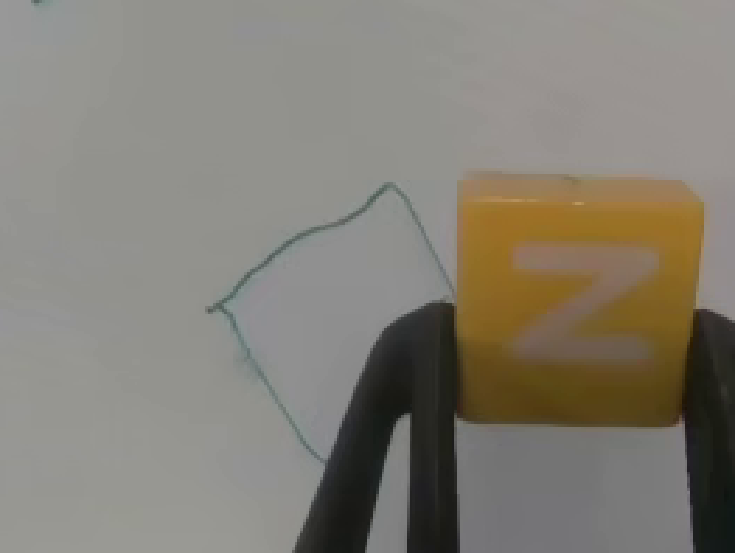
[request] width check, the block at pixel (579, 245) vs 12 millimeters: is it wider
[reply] yep
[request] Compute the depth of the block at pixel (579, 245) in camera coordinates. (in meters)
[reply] 0.113 meters
